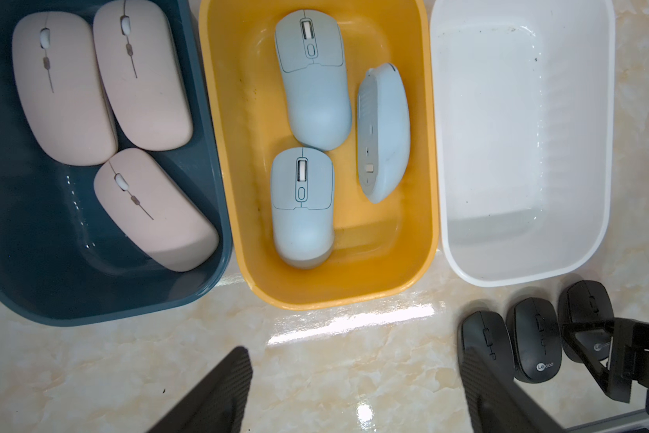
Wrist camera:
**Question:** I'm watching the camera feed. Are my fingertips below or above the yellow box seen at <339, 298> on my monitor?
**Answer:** Below.

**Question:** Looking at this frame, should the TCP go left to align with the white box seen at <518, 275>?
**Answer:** No.

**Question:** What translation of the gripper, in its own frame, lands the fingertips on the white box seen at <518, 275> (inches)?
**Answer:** Right: 5.7 in, down: 2.6 in, forward: 5.0 in.

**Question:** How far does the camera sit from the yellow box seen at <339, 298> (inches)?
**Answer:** 8.5 in.

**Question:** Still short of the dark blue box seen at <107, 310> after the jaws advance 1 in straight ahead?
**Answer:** Yes.

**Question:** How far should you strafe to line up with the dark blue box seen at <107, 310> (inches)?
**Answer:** Left: 7.3 in.

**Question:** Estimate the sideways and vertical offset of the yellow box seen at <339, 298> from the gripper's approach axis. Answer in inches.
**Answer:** Left: 0.6 in, down: 2.7 in.

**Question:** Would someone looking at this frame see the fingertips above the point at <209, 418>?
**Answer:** Yes.

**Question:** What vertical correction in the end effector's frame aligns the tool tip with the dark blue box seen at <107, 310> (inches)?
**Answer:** Down: 2.3 in.

